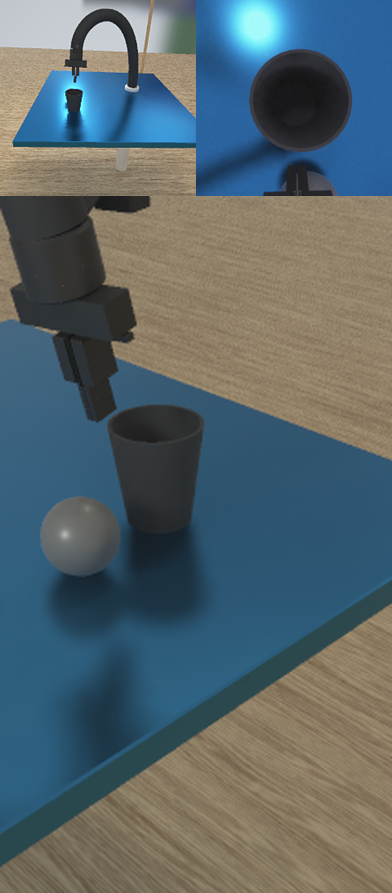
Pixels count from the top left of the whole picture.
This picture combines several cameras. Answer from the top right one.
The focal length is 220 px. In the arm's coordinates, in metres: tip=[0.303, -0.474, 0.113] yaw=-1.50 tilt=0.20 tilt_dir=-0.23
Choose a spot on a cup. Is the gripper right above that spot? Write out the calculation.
Cup: at (300, 100)
Spot straight below the gripper: (290, 150)
Gap right in the picture ≈ 0.014 m
Gap up in the picture ≈ 0.062 m
Picture right, in the arm's axes = (cos(yaw), sin(yaw)) = (cos(-1.50), sin(-1.50)) = (0.071, -0.997)
Picture up, in the arm's axes = (-sin(yaw), cos(yaw)) = (0.997, 0.071)
Move = gap right × picture right + gap up × picture up = 0.014 × (0.071, -0.997) + 0.062 × (0.997, 0.071) = (0.063, -0.010) m
Target = tip + move = (0.303, -0.474) + (0.063, -0.010) = (0.366, -0.484) m
Length of the move = √(0.063² + (-0.010)²) = 0.064 m
Lined up (within 0.02 m)? 0.064 ≥ 0.02, so no
